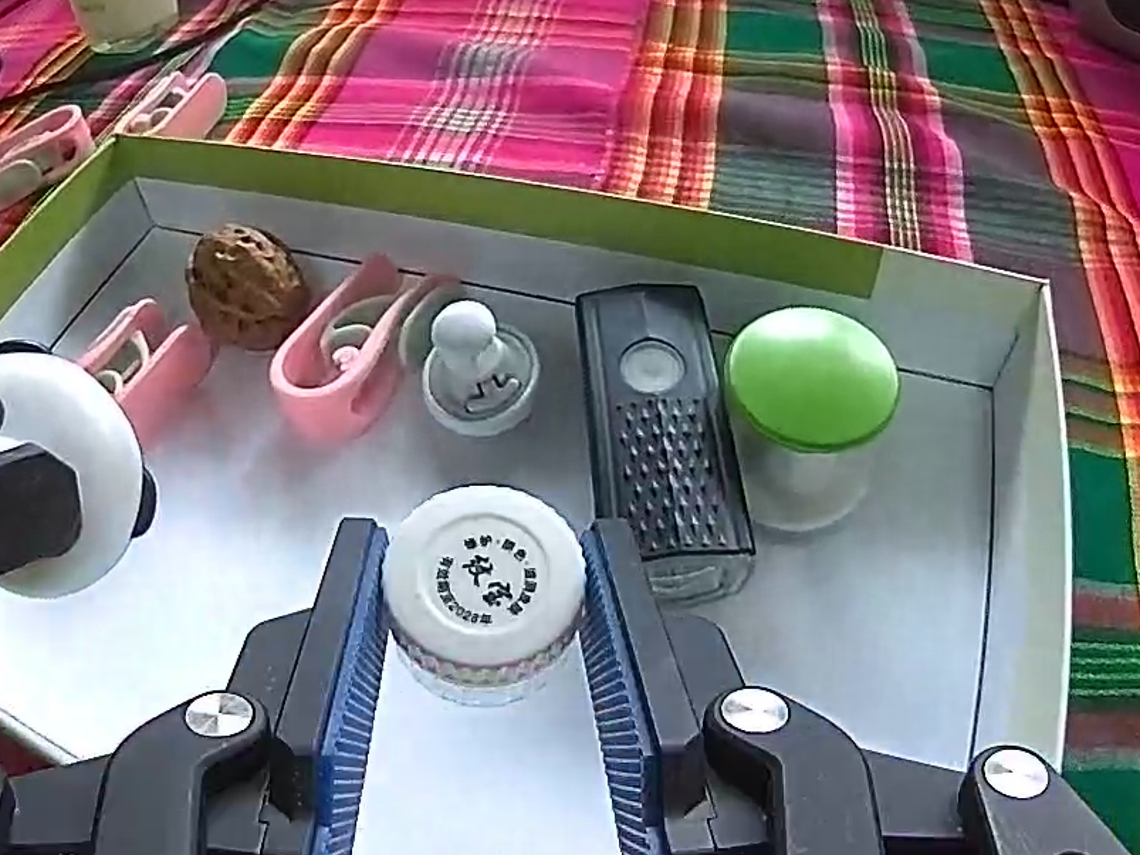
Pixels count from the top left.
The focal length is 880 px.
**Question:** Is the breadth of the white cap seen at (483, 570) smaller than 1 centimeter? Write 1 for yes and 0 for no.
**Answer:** 0

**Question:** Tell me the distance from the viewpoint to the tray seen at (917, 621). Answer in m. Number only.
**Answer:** 0.14

